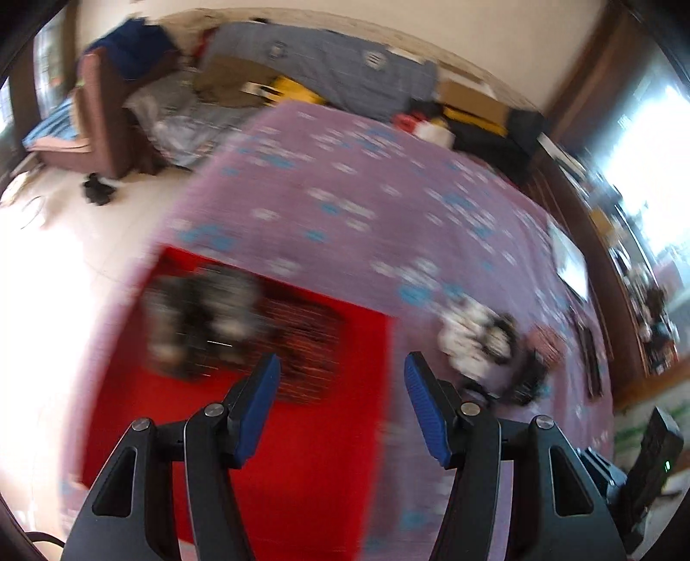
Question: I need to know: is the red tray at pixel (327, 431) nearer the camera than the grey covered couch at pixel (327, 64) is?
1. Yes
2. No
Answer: 1

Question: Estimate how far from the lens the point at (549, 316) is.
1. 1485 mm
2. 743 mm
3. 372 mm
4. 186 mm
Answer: 3

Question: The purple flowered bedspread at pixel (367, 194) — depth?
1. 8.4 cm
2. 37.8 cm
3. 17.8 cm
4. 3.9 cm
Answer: 2

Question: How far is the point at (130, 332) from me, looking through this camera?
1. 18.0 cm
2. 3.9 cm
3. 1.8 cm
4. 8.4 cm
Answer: 1

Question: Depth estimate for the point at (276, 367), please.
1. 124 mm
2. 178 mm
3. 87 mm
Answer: 1

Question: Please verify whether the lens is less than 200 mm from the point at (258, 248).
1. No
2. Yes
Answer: 1

